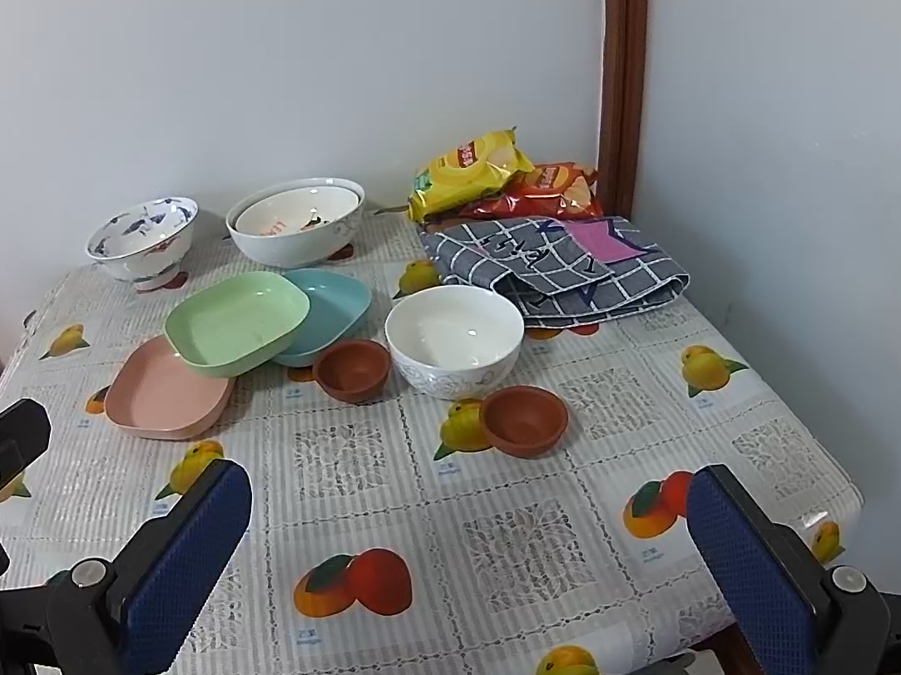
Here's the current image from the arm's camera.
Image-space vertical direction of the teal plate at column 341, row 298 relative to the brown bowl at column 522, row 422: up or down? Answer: Up
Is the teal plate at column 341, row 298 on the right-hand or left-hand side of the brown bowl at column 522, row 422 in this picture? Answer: Left
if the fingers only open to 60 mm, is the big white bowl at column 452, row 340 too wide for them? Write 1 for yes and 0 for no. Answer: 1
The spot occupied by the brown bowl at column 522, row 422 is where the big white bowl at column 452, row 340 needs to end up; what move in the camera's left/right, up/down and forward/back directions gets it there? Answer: Right by 60 mm / down by 65 mm / back by 76 mm
